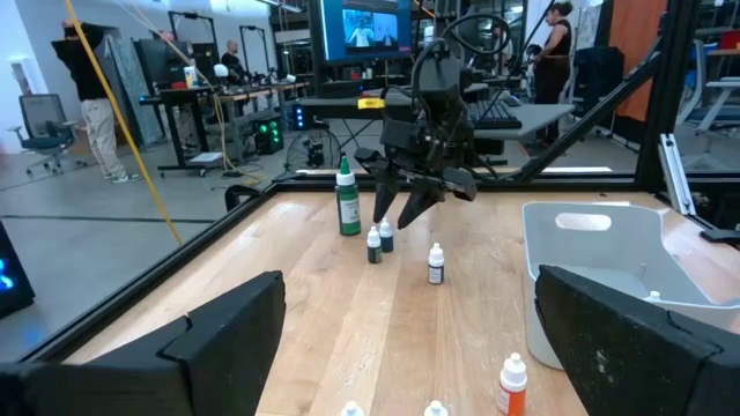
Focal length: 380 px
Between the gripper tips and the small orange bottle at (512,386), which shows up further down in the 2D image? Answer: The small orange bottle at (512,386) is further down in the 2D image.
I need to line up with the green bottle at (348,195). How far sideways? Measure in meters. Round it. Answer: I need to move sideways to line up with the green bottle at (348,195), and the move is 0.05 m to the left.
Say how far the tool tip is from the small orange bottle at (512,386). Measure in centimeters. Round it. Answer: The distance from the fingertips to the small orange bottle at (512,386) is 20 cm.
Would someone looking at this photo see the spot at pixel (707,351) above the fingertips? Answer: No.
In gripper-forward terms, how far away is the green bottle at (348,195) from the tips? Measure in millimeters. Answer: The green bottle at (348,195) lies ahead of the gripper tips, along the gripper axis, by 433 mm.
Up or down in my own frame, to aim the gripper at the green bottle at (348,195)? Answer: In gripper coordinates, the vertical direction toward the green bottle at (348,195) is down.
